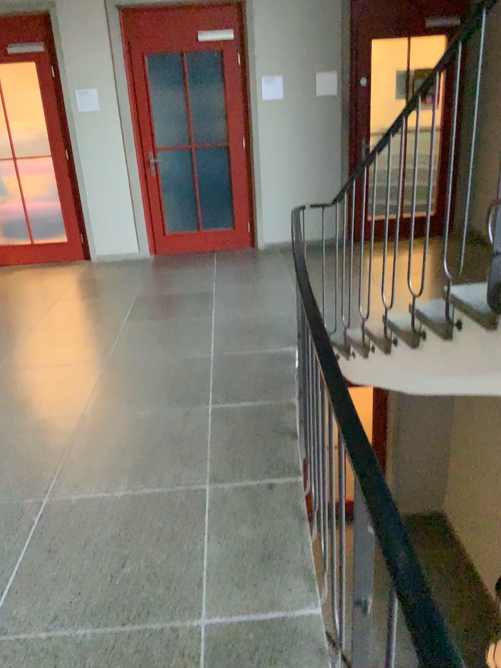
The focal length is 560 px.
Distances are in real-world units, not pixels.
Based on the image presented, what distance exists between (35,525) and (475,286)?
76.0 inches

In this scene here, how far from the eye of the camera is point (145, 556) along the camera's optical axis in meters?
2.07

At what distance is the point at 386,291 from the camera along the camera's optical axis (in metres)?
4.58

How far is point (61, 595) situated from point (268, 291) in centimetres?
329

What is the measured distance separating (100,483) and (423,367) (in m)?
1.53

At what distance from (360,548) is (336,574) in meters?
0.30

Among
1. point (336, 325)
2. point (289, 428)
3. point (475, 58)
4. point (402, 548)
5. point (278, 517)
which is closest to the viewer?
point (402, 548)

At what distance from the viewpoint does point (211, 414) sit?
300 centimetres

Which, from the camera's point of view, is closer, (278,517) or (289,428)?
(278,517)

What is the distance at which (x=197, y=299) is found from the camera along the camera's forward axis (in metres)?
4.76

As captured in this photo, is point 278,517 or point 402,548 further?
point 278,517

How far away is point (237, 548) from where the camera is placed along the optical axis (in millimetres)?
2081

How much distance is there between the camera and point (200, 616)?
1817 mm

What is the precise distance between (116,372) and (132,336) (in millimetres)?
598

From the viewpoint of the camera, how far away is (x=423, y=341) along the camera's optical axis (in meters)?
2.46

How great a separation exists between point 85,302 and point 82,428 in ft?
7.03

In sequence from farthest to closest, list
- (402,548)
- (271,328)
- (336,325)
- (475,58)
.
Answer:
1. (271,328)
2. (336,325)
3. (475,58)
4. (402,548)

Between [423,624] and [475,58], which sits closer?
[423,624]

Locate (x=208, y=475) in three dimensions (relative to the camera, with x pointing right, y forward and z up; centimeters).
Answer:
(-19, 250, -63)

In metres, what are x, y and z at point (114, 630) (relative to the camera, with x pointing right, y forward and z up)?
(-0.43, 1.78, -0.94)

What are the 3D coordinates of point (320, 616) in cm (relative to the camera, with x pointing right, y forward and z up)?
(19, 154, -77)

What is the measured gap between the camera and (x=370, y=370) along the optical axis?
9.32ft

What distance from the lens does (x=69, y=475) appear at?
8.37 feet
